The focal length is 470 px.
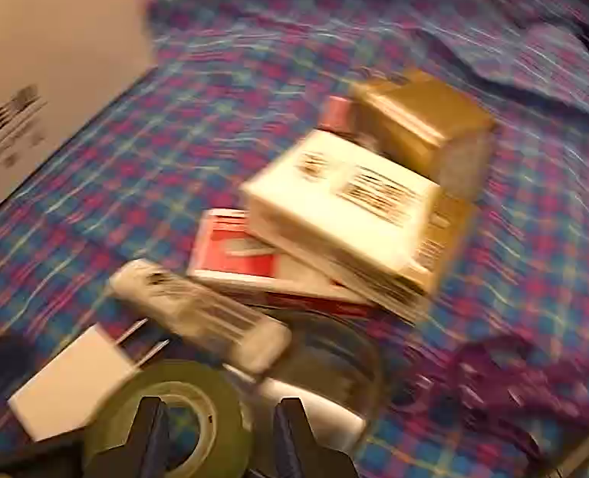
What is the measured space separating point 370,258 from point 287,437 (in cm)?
7.0

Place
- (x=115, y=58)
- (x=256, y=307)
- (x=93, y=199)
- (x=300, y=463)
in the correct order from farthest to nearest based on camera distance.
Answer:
(x=115, y=58)
(x=93, y=199)
(x=256, y=307)
(x=300, y=463)

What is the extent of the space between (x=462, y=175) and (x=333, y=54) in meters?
0.129

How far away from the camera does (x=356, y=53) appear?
11.07 inches

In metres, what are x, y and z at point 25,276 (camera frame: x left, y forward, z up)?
(0.120, 0.188, -0.015)

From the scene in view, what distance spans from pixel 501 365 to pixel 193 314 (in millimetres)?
112

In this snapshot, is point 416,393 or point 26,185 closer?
point 416,393

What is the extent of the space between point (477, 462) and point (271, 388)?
0.254 ft

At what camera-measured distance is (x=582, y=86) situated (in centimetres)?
28.2

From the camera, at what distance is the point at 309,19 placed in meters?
0.343

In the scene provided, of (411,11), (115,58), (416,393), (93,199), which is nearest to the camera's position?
(416,393)

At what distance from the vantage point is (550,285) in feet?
0.617

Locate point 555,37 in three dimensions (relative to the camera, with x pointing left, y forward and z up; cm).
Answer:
(-20.7, 30.3, 15.9)

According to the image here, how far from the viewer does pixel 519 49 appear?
30.0 cm

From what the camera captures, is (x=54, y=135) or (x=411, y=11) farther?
(x=411, y=11)

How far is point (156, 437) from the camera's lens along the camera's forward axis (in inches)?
3.63

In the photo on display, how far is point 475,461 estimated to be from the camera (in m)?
0.142

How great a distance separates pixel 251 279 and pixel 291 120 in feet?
0.377

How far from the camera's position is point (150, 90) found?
0.928ft

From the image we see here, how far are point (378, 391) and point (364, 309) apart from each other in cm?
3.1

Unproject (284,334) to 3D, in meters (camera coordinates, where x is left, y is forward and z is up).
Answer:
(0.003, 0.148, -0.030)

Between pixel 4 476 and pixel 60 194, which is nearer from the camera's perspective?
pixel 4 476

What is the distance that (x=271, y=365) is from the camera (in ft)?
0.478
